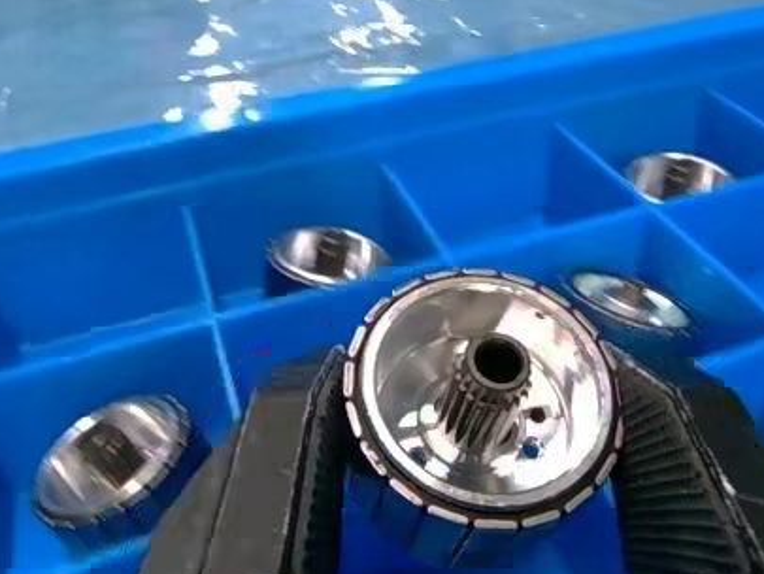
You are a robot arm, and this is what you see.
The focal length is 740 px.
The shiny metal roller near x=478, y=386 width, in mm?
33 mm
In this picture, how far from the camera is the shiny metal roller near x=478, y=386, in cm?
8.5 cm
